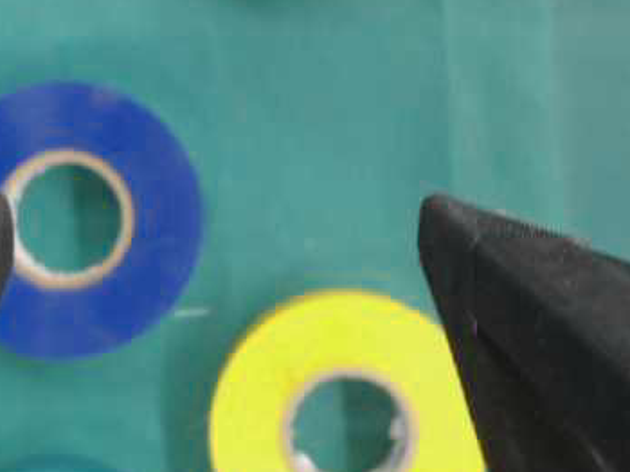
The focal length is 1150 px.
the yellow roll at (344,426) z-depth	332 mm
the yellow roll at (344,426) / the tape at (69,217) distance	98 mm
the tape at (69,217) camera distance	322 mm
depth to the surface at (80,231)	323 mm
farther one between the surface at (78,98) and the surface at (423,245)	the surface at (78,98)
